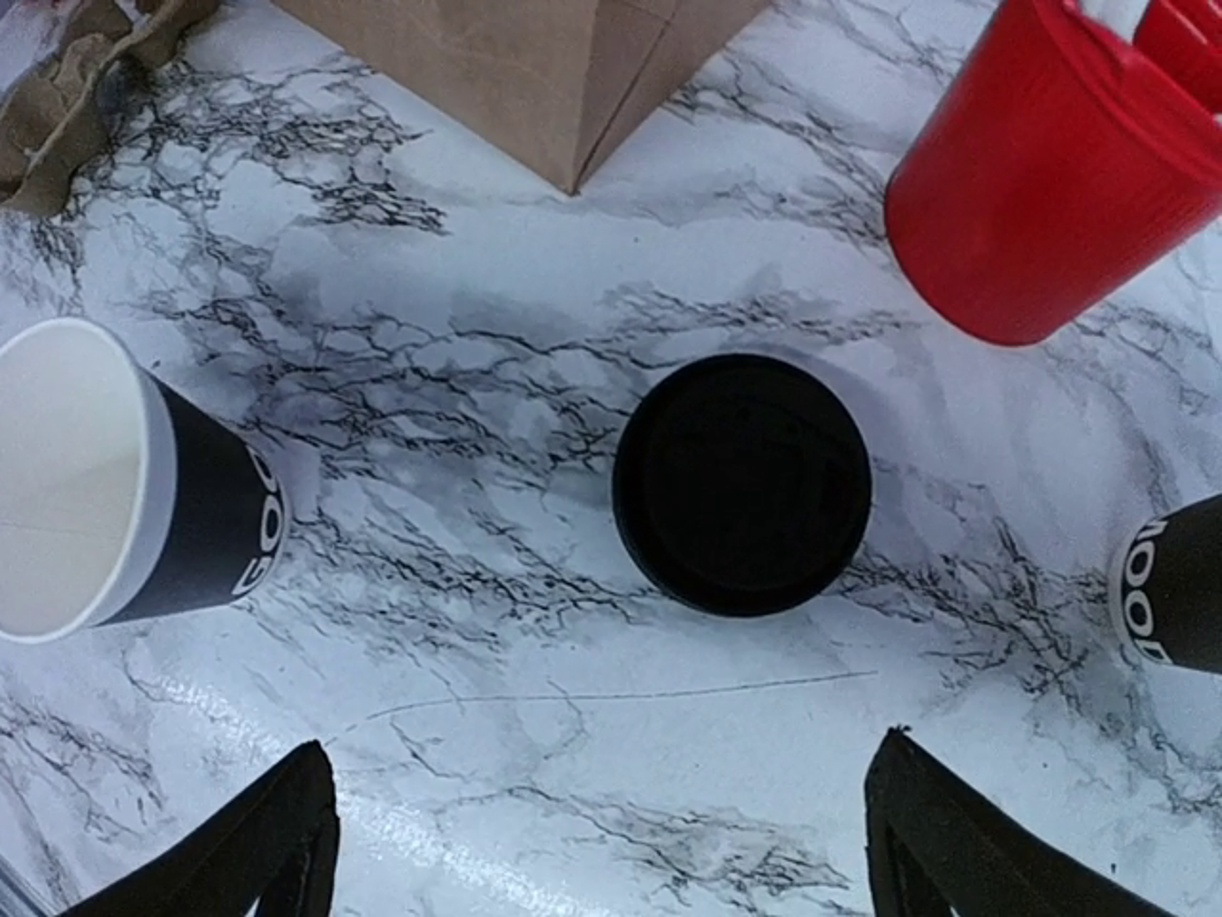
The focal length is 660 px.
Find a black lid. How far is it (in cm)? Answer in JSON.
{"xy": [739, 463], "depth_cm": 20.7}
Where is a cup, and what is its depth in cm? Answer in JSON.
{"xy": [138, 511], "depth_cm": 12.4}
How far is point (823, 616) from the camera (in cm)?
22.5
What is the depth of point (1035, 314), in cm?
21.6
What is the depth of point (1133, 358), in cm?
24.6
